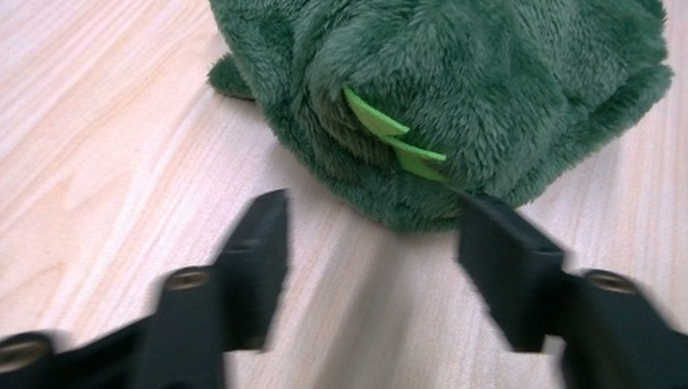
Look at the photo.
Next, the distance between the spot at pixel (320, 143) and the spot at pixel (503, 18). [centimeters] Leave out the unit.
7.1
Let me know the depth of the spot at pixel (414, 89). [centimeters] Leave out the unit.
10.5
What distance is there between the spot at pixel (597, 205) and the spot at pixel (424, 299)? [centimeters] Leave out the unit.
8.6
